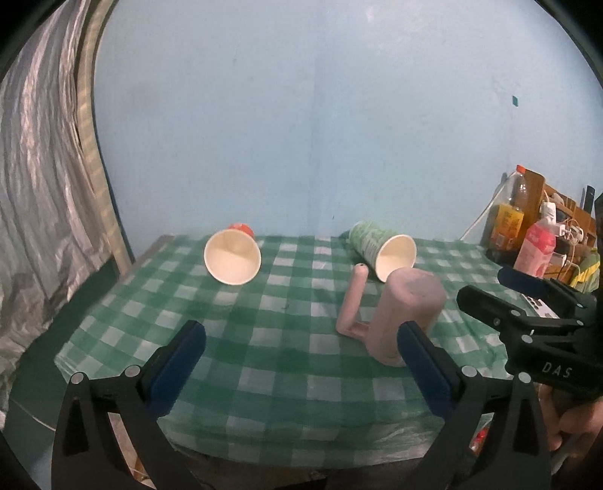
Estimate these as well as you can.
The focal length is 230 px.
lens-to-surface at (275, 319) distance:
11.5 inches
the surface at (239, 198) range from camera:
18.6 inches
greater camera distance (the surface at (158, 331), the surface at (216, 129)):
the surface at (216, 129)
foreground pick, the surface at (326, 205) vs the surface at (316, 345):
the surface at (316, 345)
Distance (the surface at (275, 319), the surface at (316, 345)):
2.6 inches
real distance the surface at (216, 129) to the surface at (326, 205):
11.1 inches
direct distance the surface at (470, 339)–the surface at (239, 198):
19.5 inches
